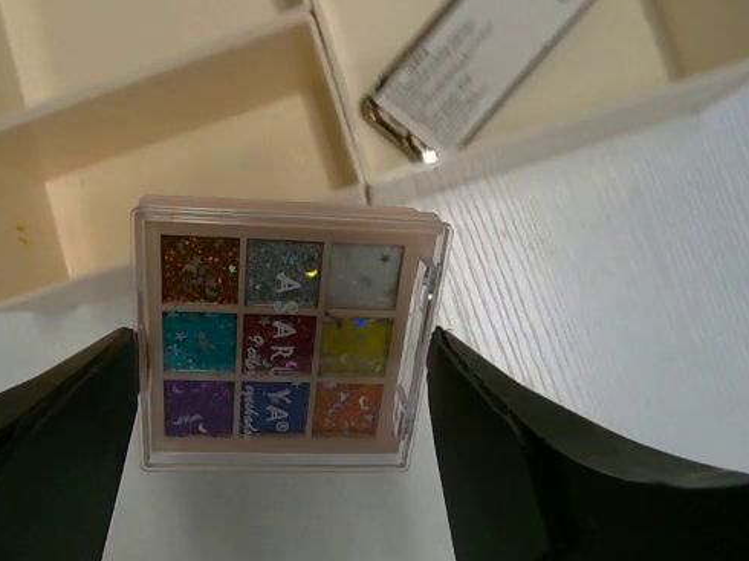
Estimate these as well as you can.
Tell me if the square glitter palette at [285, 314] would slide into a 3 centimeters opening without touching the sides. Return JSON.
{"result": false}
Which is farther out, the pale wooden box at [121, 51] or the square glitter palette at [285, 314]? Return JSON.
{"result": "pale wooden box"}
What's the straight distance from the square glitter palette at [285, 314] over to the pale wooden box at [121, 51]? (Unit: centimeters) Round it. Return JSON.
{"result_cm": 24}
